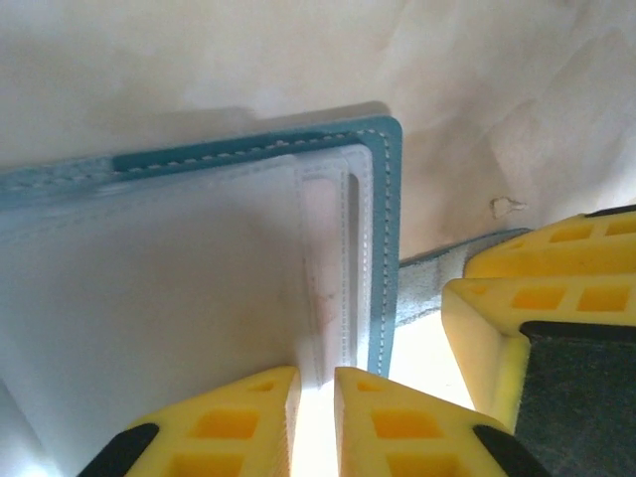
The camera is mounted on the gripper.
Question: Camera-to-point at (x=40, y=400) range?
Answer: 67 millimeters

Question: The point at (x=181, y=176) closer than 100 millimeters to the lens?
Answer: Yes

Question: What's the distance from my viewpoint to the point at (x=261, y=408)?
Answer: 69 millimeters

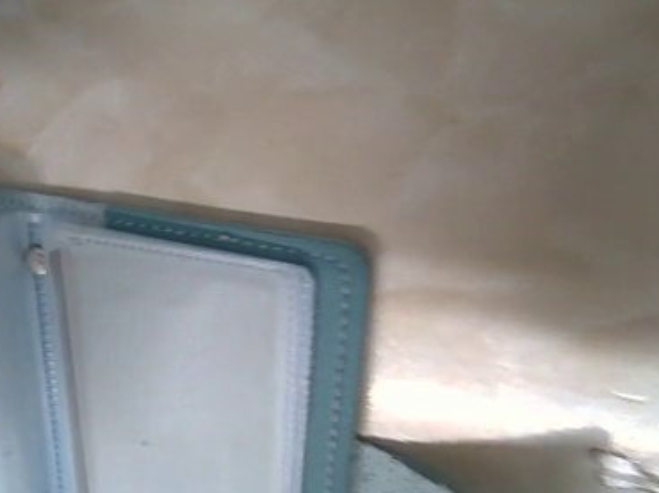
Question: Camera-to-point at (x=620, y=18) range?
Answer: 107 millimeters

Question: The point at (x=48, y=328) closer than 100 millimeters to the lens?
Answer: No

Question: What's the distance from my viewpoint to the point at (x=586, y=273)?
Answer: 117 millimeters

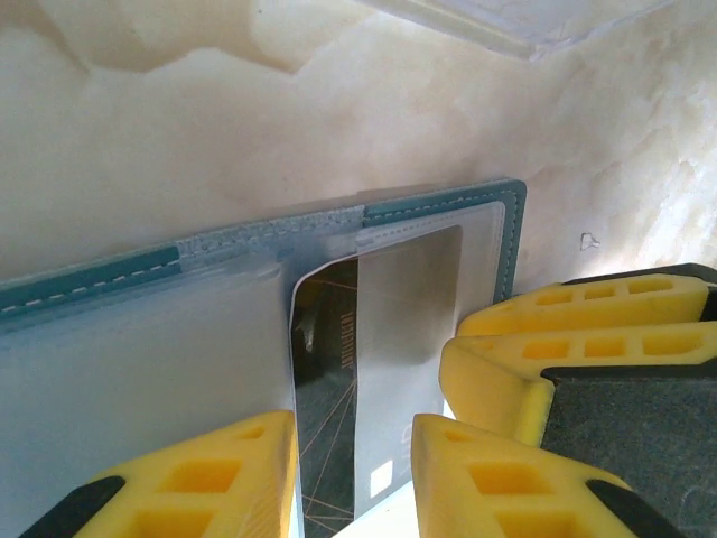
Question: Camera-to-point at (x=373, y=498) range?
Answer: 143 millimeters

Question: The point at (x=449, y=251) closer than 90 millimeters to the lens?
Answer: No

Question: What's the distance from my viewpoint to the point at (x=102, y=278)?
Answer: 76 millimeters

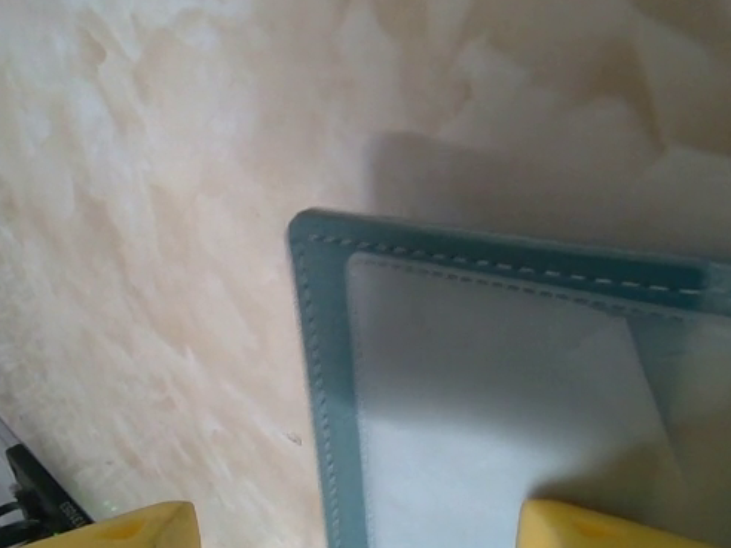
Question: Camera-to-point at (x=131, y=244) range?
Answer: 170 millimeters

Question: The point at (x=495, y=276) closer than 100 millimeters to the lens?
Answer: Yes

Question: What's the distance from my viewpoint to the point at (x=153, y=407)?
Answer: 204 millimeters

